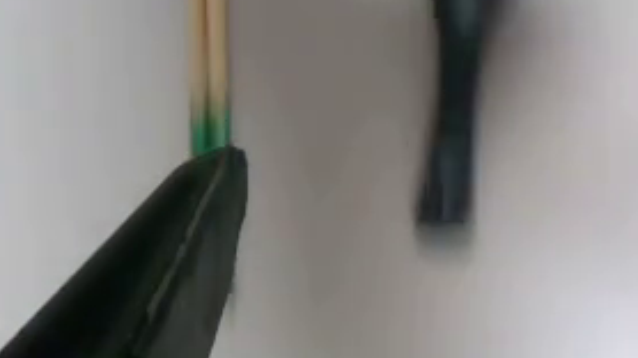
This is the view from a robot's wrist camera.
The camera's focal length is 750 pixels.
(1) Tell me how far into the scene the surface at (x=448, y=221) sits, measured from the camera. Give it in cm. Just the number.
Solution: 29.0
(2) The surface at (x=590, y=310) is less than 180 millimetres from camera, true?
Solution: no
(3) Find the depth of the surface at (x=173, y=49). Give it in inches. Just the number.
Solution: 12.1
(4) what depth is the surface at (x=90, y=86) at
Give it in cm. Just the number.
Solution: 31.0
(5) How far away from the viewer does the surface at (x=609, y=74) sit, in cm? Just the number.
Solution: 28.6
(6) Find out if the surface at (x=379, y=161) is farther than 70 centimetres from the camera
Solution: no
